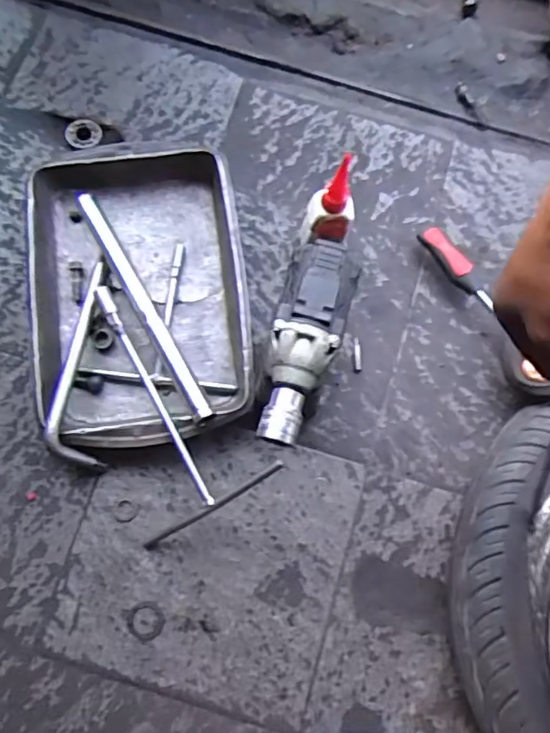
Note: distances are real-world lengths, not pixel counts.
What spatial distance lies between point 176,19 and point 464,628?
0.890 metres

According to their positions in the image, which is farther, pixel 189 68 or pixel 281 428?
pixel 189 68

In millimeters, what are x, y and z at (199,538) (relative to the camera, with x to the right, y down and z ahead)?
(-85, 195, 650)

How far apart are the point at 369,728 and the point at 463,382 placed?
39.6 centimetres

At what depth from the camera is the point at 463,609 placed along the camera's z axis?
58.1cm

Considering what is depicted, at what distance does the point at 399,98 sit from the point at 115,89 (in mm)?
396

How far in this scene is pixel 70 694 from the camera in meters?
0.608

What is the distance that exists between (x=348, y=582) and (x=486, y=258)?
1.420 ft

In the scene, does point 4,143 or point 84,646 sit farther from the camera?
point 4,143

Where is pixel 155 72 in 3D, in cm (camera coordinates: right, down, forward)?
(-16.4, -40.3, 78.6)

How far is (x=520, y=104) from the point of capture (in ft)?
2.739

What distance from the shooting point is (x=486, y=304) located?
0.705 m

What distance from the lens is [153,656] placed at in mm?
620

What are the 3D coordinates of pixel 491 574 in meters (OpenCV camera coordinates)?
(0.215, 0.207, 0.569)

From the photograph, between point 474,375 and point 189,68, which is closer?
point 474,375

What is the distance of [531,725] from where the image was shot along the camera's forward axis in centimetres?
53.3

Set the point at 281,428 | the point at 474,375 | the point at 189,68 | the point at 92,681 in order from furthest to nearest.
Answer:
the point at 189,68 → the point at 474,375 → the point at 92,681 → the point at 281,428

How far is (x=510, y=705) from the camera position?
54.3 cm

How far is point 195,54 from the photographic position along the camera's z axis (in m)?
0.801

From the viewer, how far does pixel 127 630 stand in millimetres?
624

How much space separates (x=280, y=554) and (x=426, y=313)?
1.119 feet

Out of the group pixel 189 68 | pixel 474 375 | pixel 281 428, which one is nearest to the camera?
pixel 281 428

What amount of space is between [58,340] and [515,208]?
60.8cm
